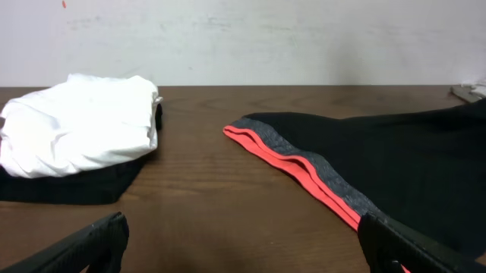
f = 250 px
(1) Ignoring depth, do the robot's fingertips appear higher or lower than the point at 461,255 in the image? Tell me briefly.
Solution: The robot's fingertips are higher in the image.
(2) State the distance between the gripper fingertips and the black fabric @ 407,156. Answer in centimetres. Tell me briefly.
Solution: About 42.8 cm straight-line.
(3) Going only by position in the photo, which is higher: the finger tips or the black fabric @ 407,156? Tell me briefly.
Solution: The black fabric @ 407,156 is higher in the photo.
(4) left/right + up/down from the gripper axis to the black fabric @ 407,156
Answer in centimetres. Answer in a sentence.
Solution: Move 27.9 cm to the right and 14.2 cm down.
